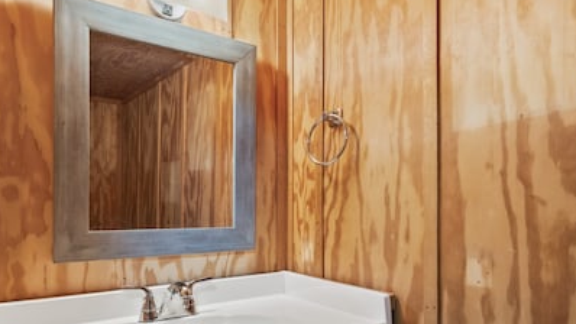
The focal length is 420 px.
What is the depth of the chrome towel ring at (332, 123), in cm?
150.0
